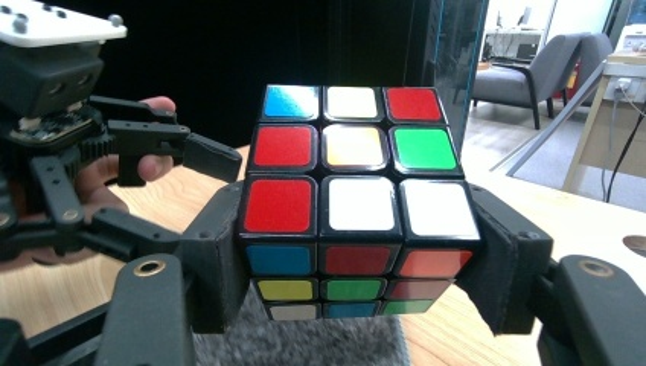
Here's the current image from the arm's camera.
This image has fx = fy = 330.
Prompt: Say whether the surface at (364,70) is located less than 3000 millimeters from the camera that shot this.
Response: yes

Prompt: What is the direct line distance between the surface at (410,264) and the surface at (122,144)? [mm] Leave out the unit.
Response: 192

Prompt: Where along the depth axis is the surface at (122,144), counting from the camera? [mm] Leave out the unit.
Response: 202

